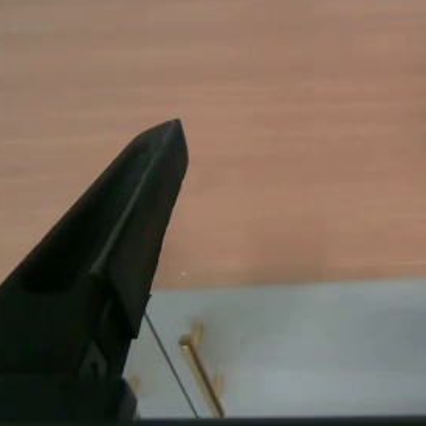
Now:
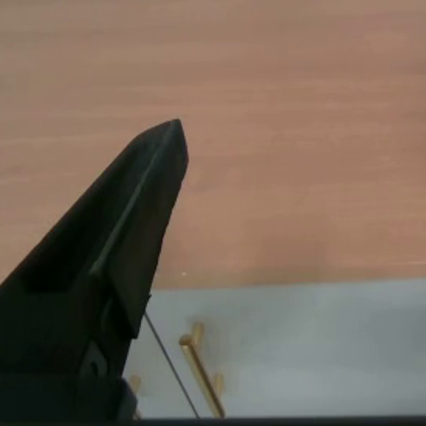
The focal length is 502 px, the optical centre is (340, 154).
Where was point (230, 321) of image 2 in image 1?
[229, 321]
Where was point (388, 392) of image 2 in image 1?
[387, 392]
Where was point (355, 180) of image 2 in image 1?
[354, 181]
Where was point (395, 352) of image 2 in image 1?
[394, 352]
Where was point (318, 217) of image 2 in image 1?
[317, 218]
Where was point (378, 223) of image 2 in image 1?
[377, 224]
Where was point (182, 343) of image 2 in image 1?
[181, 343]
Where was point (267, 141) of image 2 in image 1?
[266, 142]
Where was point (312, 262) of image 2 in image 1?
[311, 262]
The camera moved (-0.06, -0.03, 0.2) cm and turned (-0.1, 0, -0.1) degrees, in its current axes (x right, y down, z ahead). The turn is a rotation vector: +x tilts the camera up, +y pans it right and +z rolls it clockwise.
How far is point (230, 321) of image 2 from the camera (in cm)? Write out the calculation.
In image 1: (229, 321)
Lens distortion: small
Corrected for the turn = (229, 321) rotated by (0.1, 0, 0.1) degrees = (229, 320)
Parallax in x = 229 - 230 = -1 px, too small to triangulate
Depth by eye: about 38.3 cm
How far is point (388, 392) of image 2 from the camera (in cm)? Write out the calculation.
In image 1: (387, 392)
Lens distortion: small
Corrected for the turn = (387, 392) rotated by (0.1, 0, 0.1) degrees = (387, 391)
Parallax in x = 387 - 388 = -1 px, too small to triangulate
Depth by eye: about 52.1 cm
